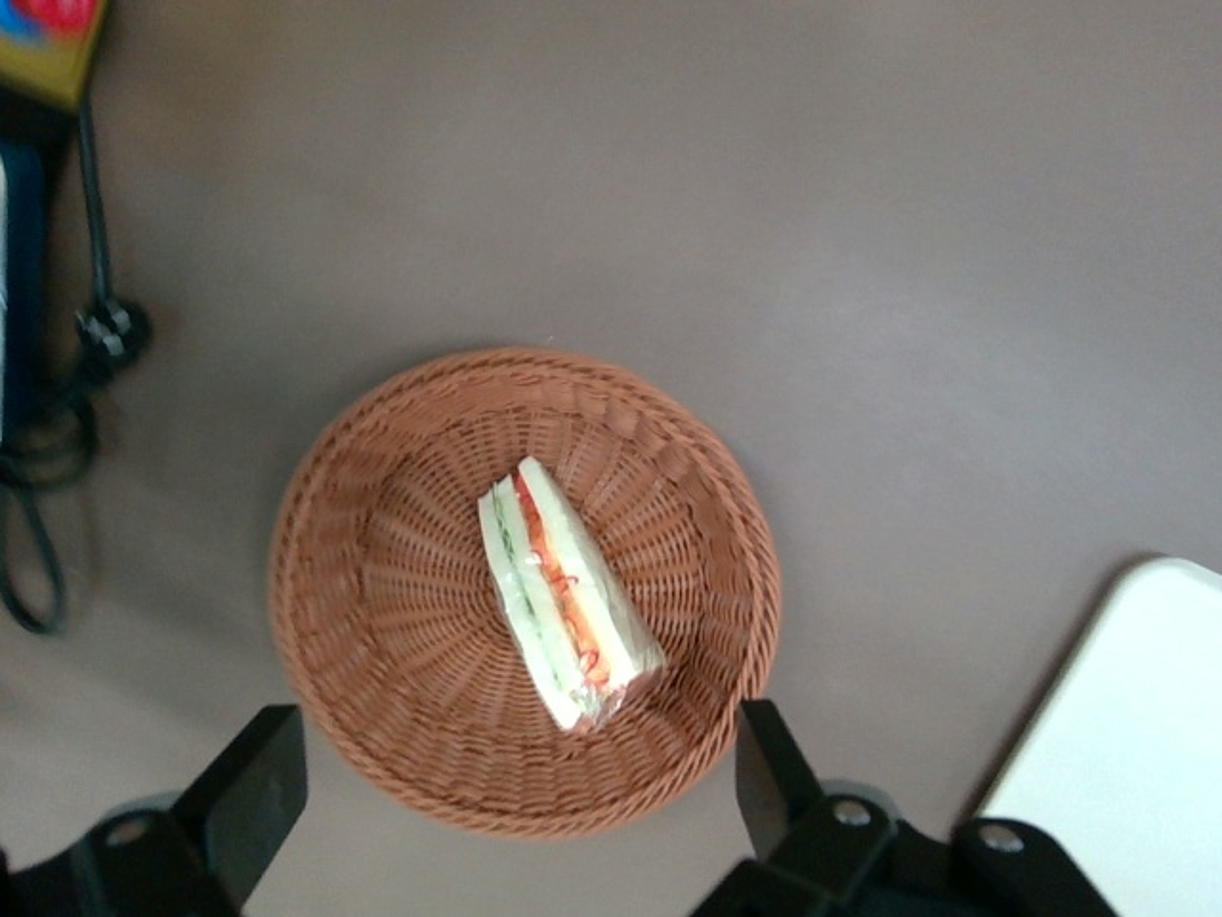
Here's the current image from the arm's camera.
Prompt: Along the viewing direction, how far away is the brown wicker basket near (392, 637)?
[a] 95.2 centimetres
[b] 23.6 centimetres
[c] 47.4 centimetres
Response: c

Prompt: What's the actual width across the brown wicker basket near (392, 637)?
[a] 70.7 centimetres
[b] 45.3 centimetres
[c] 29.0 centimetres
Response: c

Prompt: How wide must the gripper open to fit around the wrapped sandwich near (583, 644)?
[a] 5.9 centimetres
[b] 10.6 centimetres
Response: a

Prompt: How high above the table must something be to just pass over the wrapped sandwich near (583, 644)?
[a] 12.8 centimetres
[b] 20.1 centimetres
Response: a

